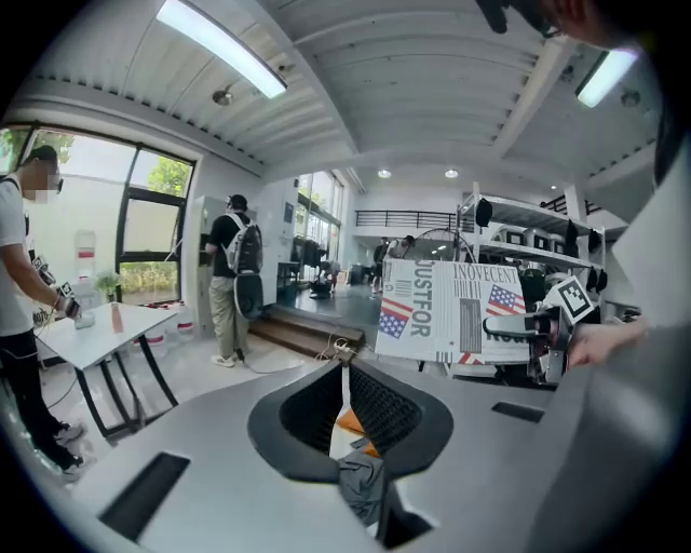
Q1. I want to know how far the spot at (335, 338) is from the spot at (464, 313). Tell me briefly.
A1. I'd say 2.0 meters.

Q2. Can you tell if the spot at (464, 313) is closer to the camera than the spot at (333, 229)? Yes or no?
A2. yes

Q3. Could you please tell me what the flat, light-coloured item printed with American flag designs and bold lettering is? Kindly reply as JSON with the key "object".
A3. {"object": "printed board or panel, possibly the side of a box"}

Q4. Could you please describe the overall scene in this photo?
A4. This is a fisheye view of a bright indoor space with a white ribbed ceiling, large windows and long ceiling lights. A person stands at a white table on the left, another wearing a backpack stands further back, and metal shelving is on the right. In the foreground is a dark, open gripper-like part with a textured inner surface.

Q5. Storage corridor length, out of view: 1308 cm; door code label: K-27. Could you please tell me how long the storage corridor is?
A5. It is 1308 cm long.

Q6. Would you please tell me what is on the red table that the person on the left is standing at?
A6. The table is actually white, and a few small items are on it, including an upright reddish one.

